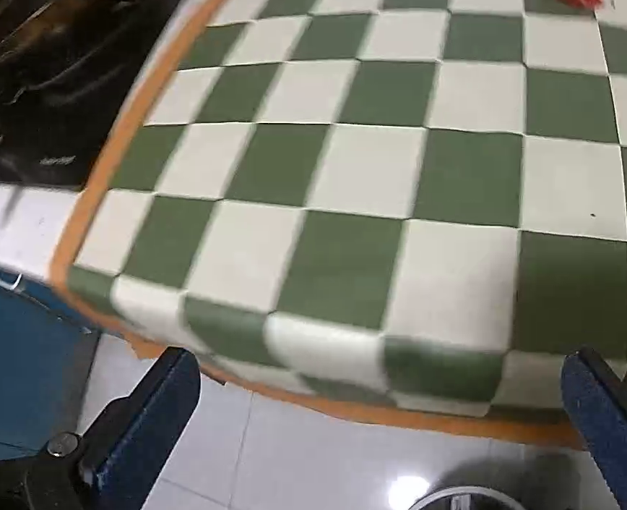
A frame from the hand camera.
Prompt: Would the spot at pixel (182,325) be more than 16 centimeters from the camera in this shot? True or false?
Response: True.

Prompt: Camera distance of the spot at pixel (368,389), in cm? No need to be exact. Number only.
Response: 31

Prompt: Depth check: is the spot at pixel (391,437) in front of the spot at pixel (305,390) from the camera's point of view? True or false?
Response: False.

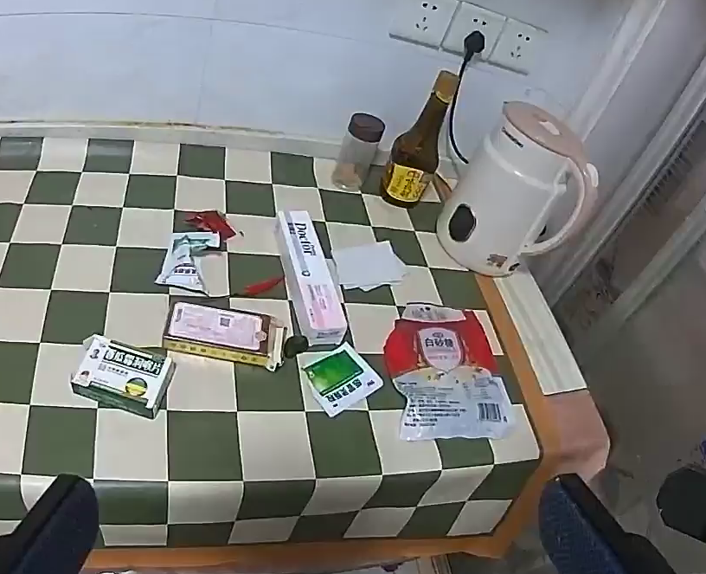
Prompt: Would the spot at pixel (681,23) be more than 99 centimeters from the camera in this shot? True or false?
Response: False.

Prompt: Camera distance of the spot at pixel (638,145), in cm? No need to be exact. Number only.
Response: 76

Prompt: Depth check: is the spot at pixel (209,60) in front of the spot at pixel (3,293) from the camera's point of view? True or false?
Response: False.

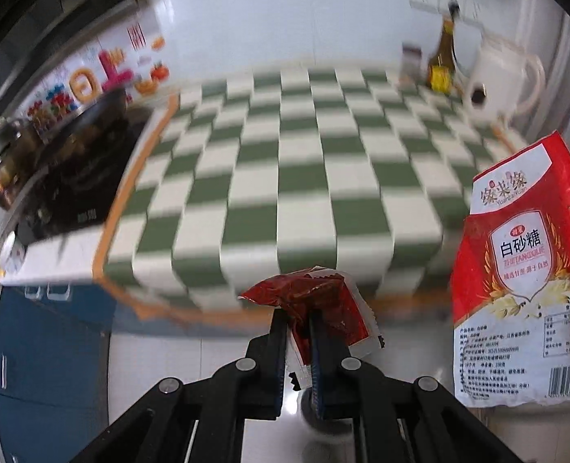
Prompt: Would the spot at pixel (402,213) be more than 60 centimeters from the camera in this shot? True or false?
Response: False.

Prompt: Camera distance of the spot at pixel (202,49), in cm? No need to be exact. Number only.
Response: 52

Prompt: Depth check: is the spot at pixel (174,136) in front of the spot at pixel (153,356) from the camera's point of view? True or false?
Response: True.

